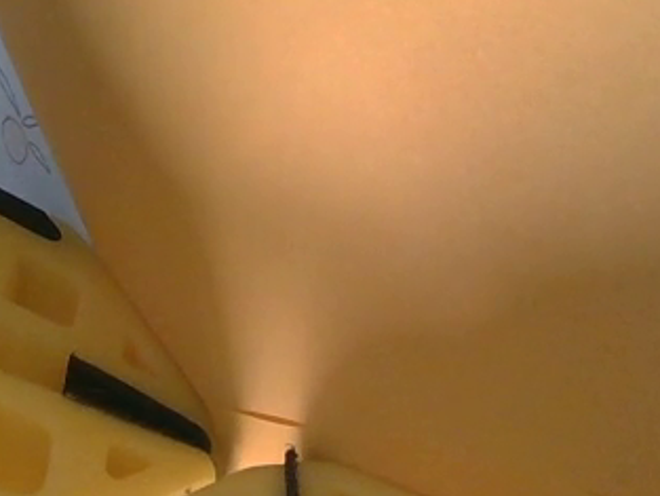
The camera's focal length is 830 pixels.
In terms of depth, which comes first from the camera: pixel (443, 250) or pixel (203, 197)? Reply in plain English. -> Pixel (443, 250), it seems.
Estimate the camera's range to pixel (283, 41). Reply in plain English. -> It's 7.6 cm away.
Guess how far pixel (26, 241) is from the lens. Reply in plain English. -> 10.9 cm.
At what distance from the camera does pixel (401, 368) appear? Reply in plain English. -> 7.9 cm.
Let me check the distance from pixel (336, 389) to pixel (401, 368). Reply in plain English. -> Close to 1.1 cm.
How far apart are pixel (203, 197) and pixel (283, 41) in real space, point to point? Reply in plain English. -> Close to 2.5 cm.
how far apart pixel (195, 20) and pixel (26, 241)
Reply in plain English. -> Around 4.4 cm.
